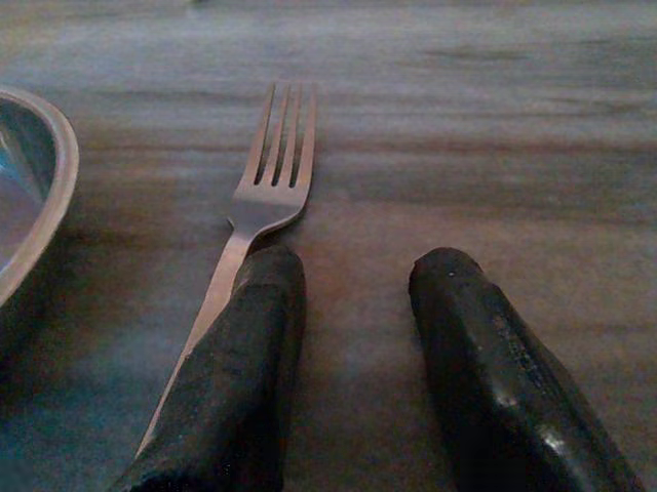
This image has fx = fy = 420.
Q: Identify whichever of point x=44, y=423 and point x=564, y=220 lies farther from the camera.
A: Point x=564, y=220.
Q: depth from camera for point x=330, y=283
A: ~4.3 inches.
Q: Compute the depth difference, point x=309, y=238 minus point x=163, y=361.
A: ~1.0 inches.
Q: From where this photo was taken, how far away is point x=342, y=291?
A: ~4.2 inches.
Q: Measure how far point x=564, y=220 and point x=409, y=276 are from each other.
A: ~2.0 inches.
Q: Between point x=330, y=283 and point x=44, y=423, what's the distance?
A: ~2.7 inches.
